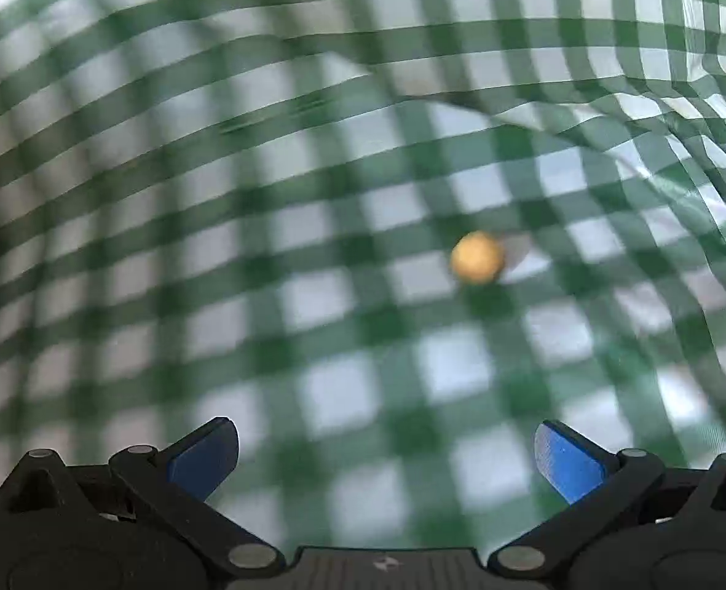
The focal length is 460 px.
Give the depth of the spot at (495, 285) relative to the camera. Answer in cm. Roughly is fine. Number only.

25

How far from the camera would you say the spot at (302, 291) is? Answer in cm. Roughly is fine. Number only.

26

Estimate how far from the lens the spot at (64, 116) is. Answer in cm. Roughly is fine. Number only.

28

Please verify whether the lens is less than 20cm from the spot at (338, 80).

no

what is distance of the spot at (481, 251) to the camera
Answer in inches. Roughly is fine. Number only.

10

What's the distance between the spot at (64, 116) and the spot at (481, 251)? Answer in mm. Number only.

321

